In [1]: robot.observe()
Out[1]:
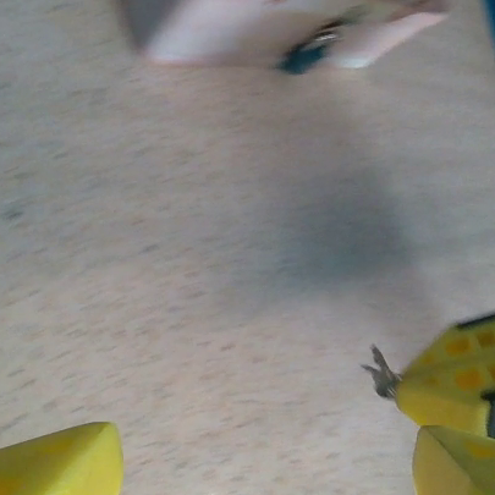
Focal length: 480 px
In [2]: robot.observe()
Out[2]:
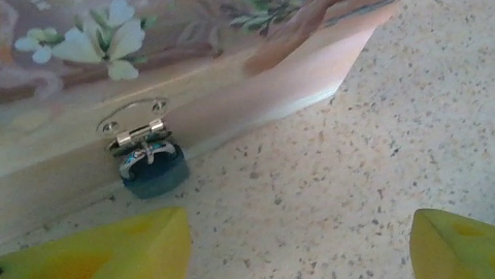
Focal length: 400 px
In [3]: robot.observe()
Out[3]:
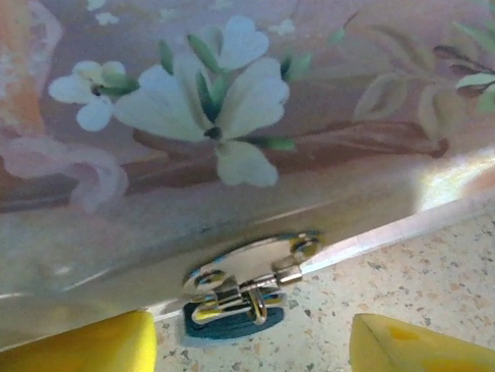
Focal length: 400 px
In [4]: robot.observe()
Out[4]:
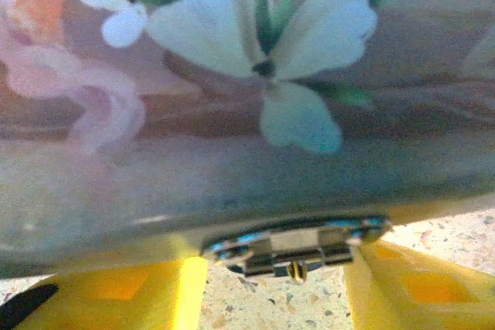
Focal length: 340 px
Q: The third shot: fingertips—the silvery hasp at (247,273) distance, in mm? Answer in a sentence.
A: Distance from the claw tips to the silvery hasp at (247,273) is estimated at 34 mm.
